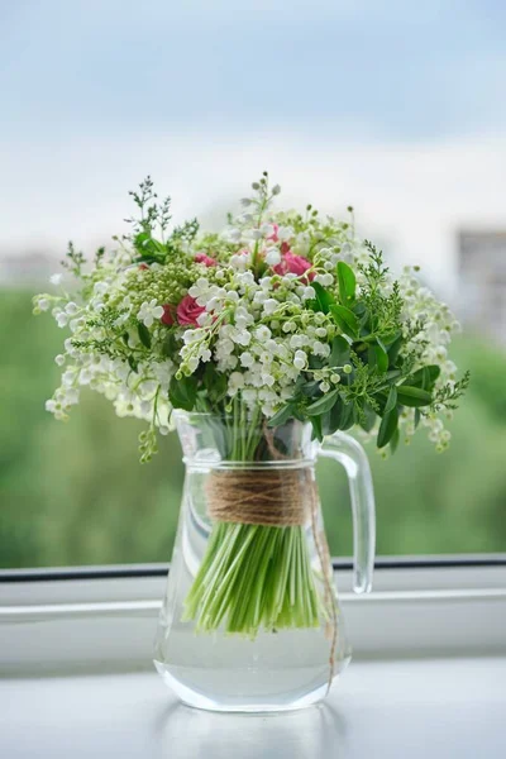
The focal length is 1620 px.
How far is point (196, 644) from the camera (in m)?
1.088
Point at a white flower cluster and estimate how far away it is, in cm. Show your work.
Position in the image: (228, 316)
Edges: (34, 309), (444, 305)
Apparent size = √((444 - 34)² + (309 - 305)²) = 410 px
True size ≈ 27.0 cm
Depth = focal length · true size / apparent size = 1620 · 27.0 / 410 = 106.7 cm
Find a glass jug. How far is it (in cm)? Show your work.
Position in the image: (258, 568)
Edges: (246, 710), (271, 429)
Apparent size = √((271 - 246)² + (710 - 429)²) = 282 px
True size ≈ 19.1 cm
Depth = focal length · true size / apparent size = 1620 · 19.1 / 282 = 109.7 cm
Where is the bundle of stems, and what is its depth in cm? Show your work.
Position in the image: (252, 561)
Edges: (239, 409), (254, 636)
Apparent size = √((254 - 239)² + (636 - 409)²) = 227 px
True size ≈ 15.4 cm
Depth = focal length · true size / apparent size = 1620 · 15.4 / 227 = 109.9 cm
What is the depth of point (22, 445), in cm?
145.0
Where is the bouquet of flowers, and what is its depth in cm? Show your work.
Position in the image: (254, 362)
Edges: (133, 195), (315, 624)
Apparent size = √((315 - 133)² + (624 - 195)²) = 466 px
True size ≈ 30.9 cm
Depth = focal length · true size / apparent size = 1620 · 30.9 / 466 = 107.4 cm
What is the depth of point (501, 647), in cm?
130.1
